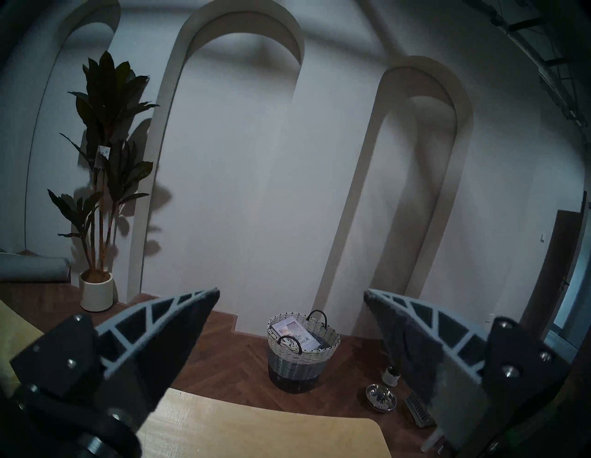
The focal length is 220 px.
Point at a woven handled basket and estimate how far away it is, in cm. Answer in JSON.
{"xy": [296, 368], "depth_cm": 108.5}
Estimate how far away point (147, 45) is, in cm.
112.3
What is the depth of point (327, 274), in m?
1.707
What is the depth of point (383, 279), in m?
1.759
